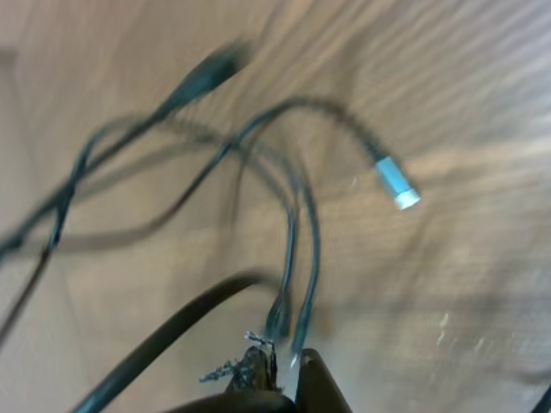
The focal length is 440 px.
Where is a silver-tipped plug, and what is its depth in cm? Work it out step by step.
Location: (402, 193)
Edge pixels: (380, 161), (412, 206)
Span in pixels = sqrt((412 - 380)^2 + (206 - 161)^2) = 55 px
True span: about 2.9 cm
Depth = focal length * true span / span in pixels = 440 * 2.9 / 55 = 23.2 cm
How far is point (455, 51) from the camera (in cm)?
19.7
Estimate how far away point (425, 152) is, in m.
0.216
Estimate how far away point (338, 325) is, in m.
0.283
